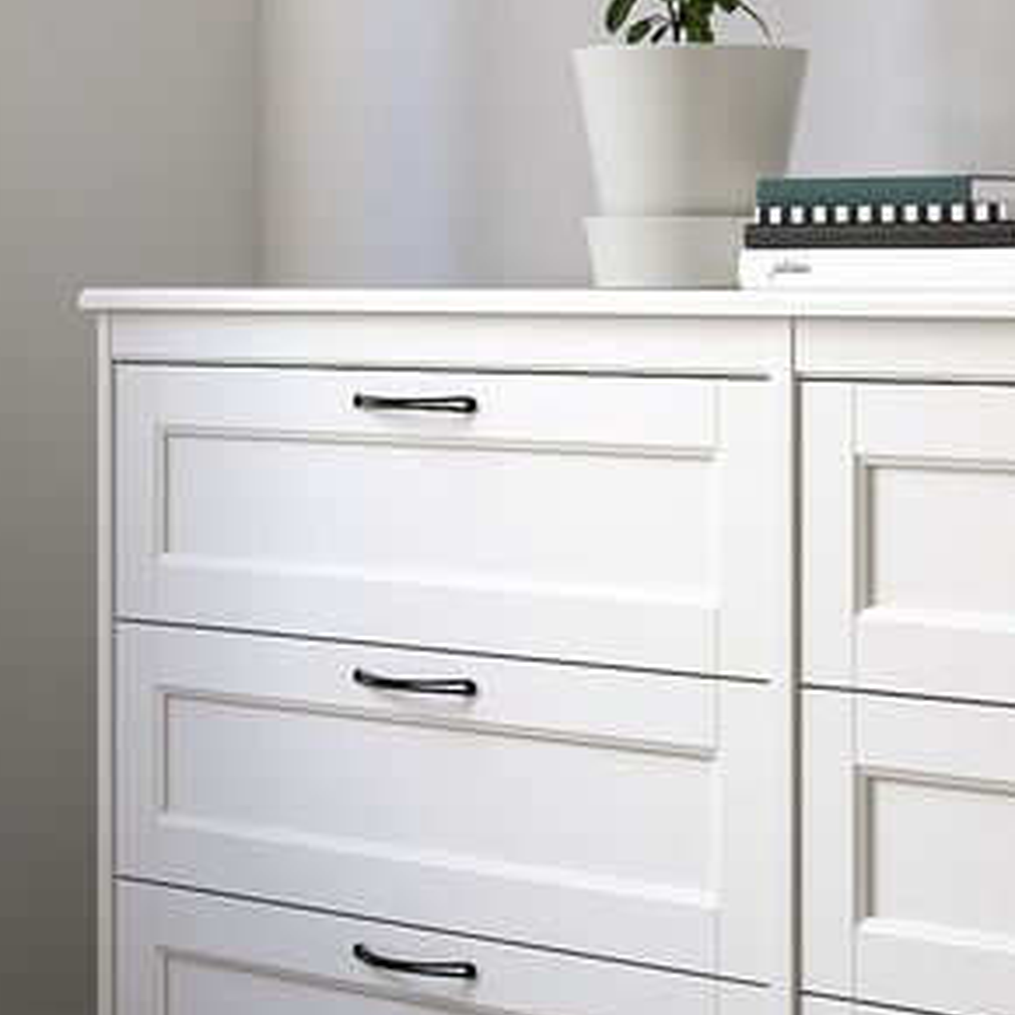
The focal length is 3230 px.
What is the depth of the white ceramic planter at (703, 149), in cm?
287.7
